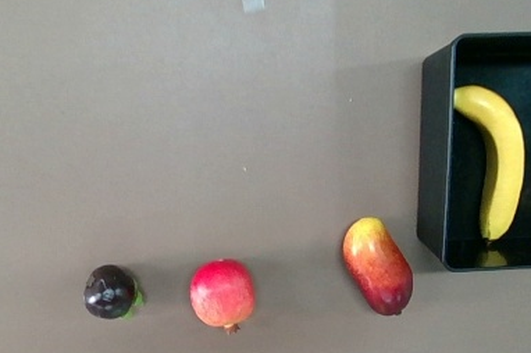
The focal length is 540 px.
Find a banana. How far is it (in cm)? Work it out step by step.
Position in the image: (484, 106)
Endpoints: (481, 86), (510, 224)
Span in the image = sqrt((510 - 481)^2 + (224 - 86)^2) = 141 px
True span: about 16.4 cm
Depth = focal length * true span / span in the image = 540 * 16.4 / 141 = 62.8 cm
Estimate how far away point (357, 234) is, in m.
0.623
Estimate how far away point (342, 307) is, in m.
0.674
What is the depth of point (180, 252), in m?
0.653
